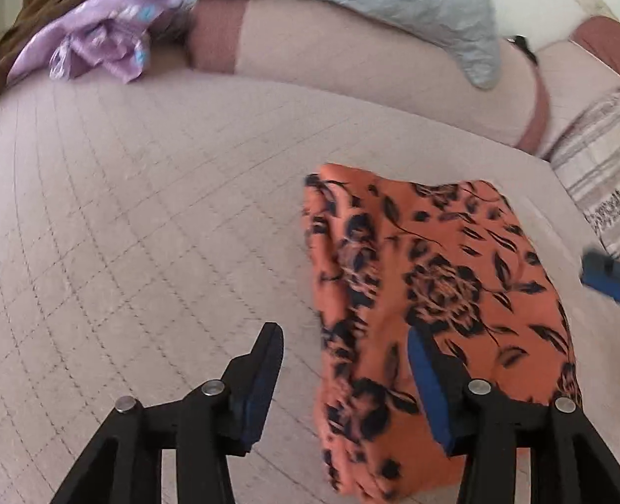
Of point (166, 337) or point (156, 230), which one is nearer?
point (166, 337)

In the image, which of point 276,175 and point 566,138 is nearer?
point 276,175

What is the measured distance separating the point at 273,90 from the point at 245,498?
471 millimetres

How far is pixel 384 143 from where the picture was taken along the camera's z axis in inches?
15.31

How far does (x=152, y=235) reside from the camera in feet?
0.734

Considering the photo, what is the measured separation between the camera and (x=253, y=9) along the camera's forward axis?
1.151 ft

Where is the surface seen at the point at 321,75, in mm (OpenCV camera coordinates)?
(12, -283, 433)

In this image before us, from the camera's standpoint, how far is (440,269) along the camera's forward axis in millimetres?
222

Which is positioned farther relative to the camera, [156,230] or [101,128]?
[101,128]

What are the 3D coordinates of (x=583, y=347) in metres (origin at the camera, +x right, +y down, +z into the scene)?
(0.349, 0.127, 0.263)

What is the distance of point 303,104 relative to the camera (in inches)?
15.78

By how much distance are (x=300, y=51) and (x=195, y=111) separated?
0.645ft

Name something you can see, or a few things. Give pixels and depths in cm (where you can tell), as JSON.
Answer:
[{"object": "brown cloth", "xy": [7, 44]}, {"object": "pink quilted bed", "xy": [121, 233], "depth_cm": 21.7}, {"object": "pink bolster", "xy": [344, 44], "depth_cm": 39.6}, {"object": "purple cloth", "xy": [96, 39]}]

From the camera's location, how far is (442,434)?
0.216ft

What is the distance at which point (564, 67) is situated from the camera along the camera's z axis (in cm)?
52.4

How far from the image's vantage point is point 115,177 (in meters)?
0.246

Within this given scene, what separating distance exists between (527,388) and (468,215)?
0.177 metres

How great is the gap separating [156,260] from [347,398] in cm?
16.6
